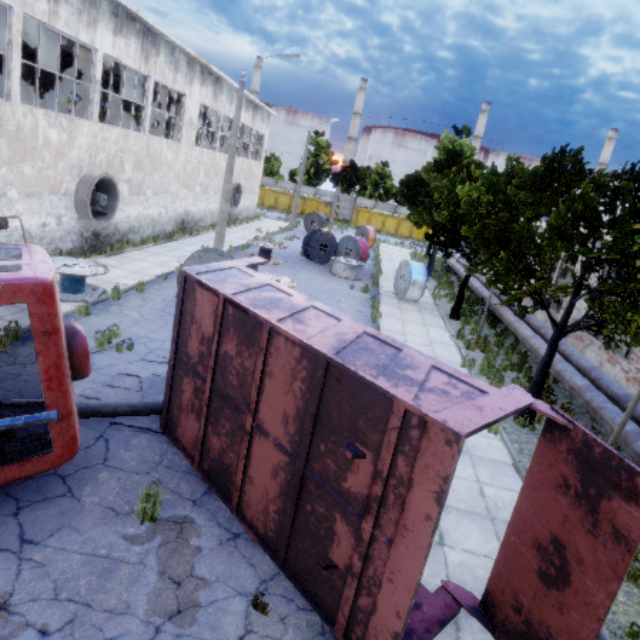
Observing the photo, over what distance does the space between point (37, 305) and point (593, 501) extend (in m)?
6.63

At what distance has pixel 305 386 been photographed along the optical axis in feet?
18.6

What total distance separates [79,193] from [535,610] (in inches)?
746

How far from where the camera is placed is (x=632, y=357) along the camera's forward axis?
1559cm

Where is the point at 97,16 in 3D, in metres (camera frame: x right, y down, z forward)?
(-8.17, -11.20, 16.35)

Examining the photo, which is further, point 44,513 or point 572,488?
point 44,513

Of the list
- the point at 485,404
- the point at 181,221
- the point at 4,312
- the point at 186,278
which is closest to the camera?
the point at 485,404

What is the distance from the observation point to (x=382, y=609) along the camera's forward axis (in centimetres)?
494

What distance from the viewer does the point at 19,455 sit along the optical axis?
269 inches

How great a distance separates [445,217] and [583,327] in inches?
448

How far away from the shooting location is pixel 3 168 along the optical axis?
14.1 meters

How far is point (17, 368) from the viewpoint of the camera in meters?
9.77

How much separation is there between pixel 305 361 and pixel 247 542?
2921mm

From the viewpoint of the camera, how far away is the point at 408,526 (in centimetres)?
462

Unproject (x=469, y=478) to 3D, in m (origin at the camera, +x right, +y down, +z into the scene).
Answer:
(3.00, 3.13, 9.23)

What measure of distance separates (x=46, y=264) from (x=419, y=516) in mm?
5573

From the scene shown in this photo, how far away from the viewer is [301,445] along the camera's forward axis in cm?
573

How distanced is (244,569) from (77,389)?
5.45 m

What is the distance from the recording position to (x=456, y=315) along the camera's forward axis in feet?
70.3

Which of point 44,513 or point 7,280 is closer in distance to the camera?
point 7,280

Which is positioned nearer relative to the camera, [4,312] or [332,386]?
[332,386]

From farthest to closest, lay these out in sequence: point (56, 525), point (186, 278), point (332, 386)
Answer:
point (186, 278) > point (56, 525) > point (332, 386)

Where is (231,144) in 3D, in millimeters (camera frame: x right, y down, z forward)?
(-4101, -8217, 20921)
